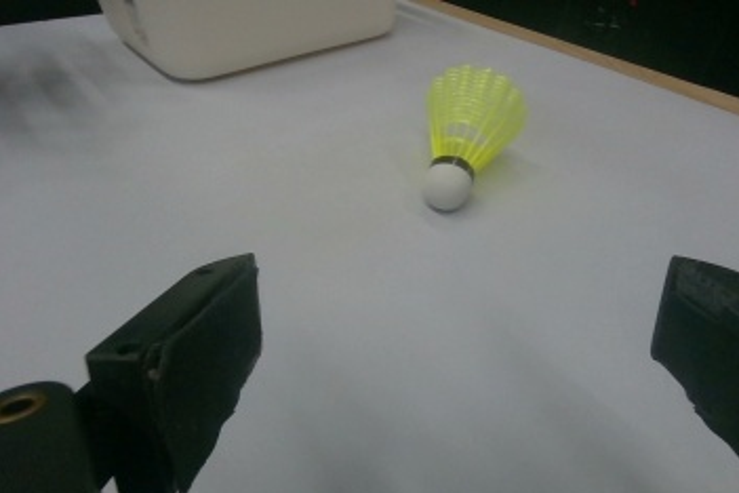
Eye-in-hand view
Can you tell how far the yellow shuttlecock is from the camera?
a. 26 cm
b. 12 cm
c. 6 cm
a
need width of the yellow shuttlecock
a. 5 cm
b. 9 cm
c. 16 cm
a
